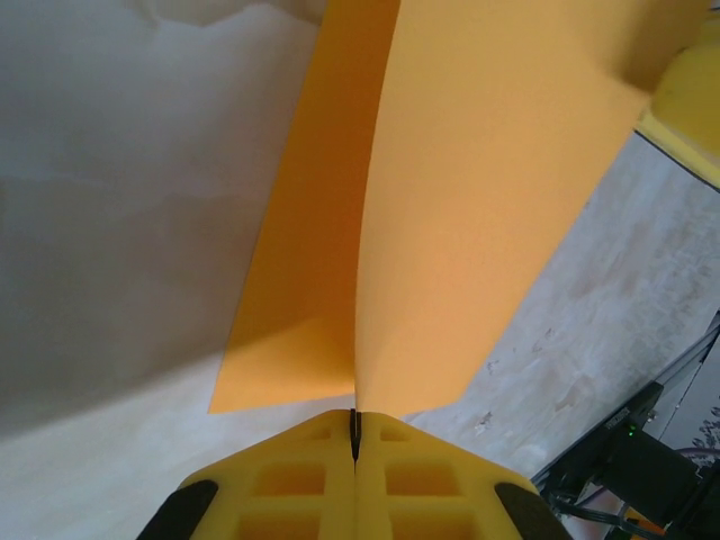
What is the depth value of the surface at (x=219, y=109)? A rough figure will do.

3 in.

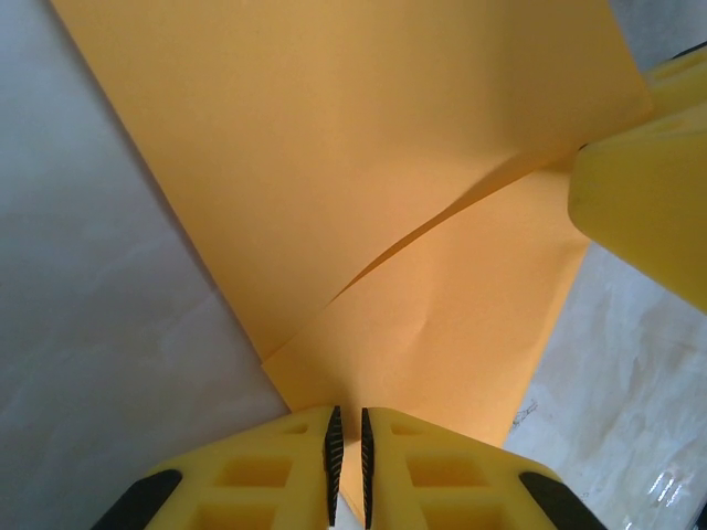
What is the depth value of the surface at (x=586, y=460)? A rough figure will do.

7 in.

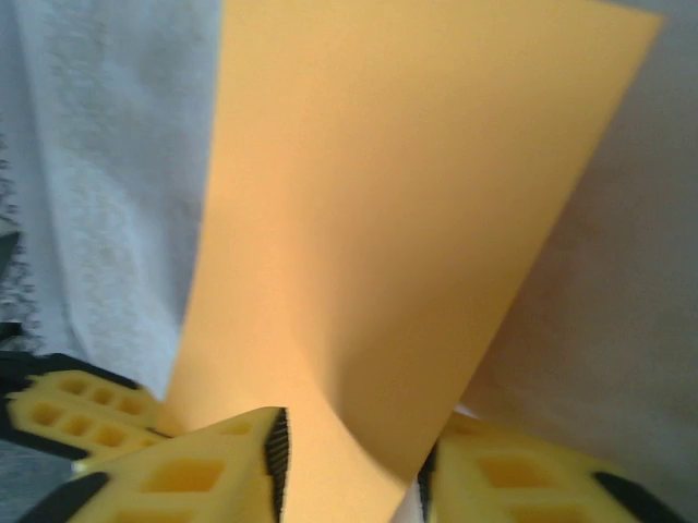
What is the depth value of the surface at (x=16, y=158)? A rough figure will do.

22 in.

